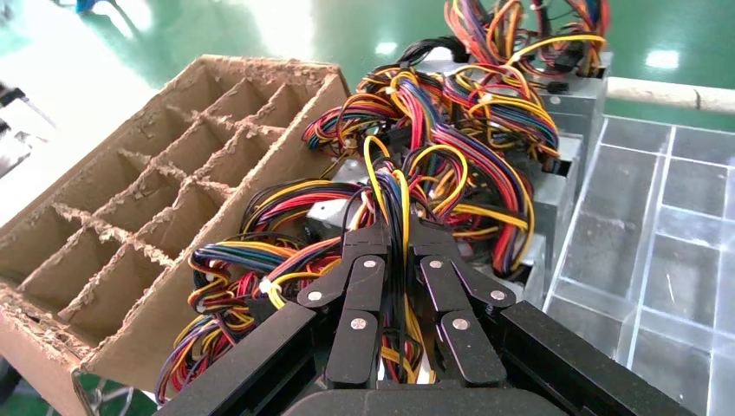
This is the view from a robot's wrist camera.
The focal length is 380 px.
pixel (48, 307) depth estimate (cm) = 35.8
camera distance difference pixel (601, 319) vs pixel (149, 295) (cm) = 7.3
3D distance between pixel (48, 307) and pixel (149, 295) (cm) = 15.1
extra depth of pixel (280, 219) over pixel (624, 378) (cm) = 26.3
pixel (254, 214) distance from viewpoint (cm) = 33.1
camera range to pixel (145, 308) (cm) = 28.9
